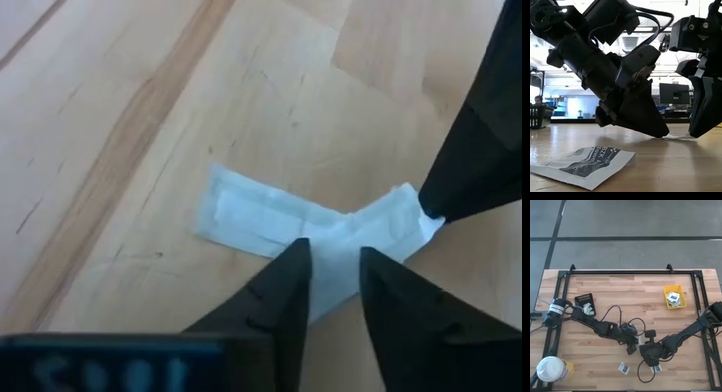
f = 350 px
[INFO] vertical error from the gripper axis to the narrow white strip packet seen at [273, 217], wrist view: 1.5 cm up
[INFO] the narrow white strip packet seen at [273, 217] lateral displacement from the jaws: 1.7 cm to the left
